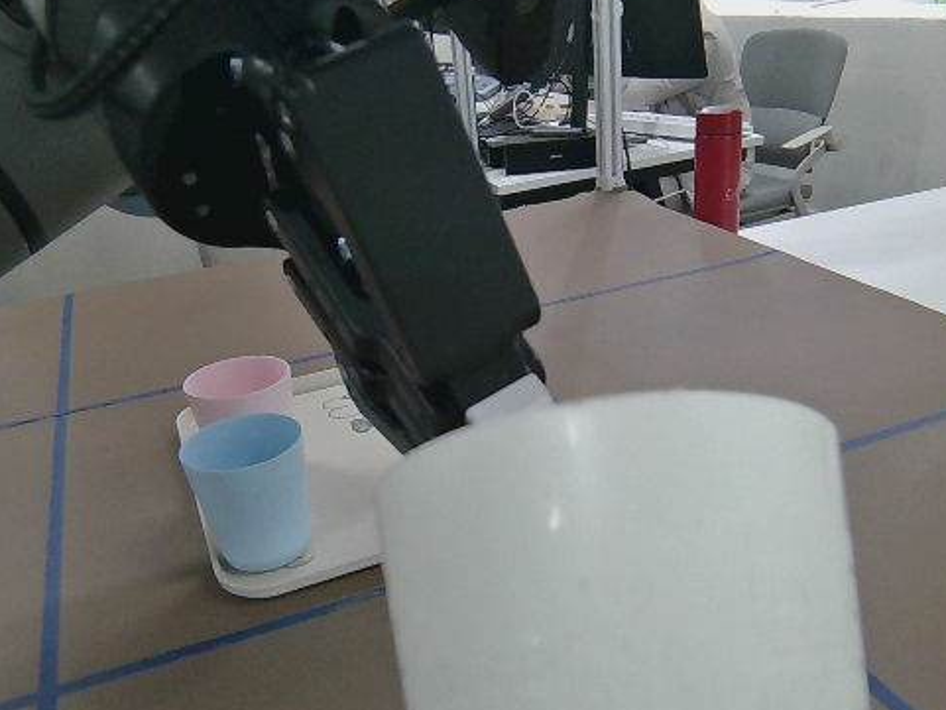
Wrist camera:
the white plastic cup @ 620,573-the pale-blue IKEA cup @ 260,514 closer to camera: The white plastic cup
